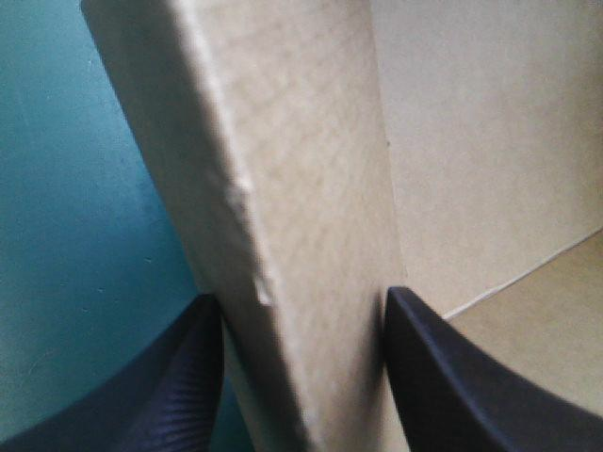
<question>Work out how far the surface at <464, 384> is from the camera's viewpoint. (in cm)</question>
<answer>7.4 cm</answer>
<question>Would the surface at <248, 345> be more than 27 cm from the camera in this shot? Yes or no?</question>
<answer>No</answer>
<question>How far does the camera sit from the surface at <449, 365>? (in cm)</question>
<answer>8.0 cm</answer>
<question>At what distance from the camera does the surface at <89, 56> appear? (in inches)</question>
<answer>10.8 in</answer>
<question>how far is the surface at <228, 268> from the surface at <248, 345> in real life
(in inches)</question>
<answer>0.8 in</answer>
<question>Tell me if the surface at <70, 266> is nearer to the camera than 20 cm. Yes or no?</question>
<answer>No</answer>
